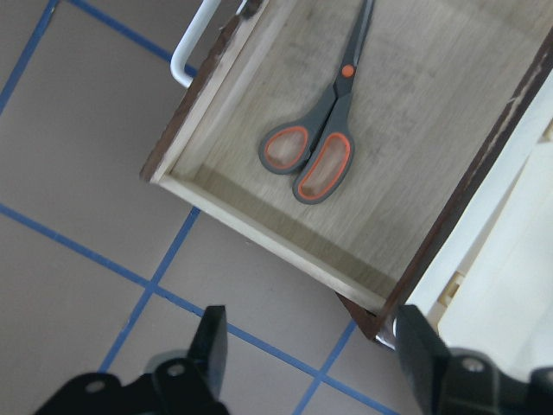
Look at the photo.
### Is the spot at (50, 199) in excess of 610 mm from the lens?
no

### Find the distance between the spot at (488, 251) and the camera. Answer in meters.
0.260 m

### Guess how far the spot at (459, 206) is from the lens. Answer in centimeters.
27.5 cm

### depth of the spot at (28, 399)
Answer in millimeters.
462 mm

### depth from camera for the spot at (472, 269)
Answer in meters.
0.261 m

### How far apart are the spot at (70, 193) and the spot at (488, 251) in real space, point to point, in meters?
0.415 m

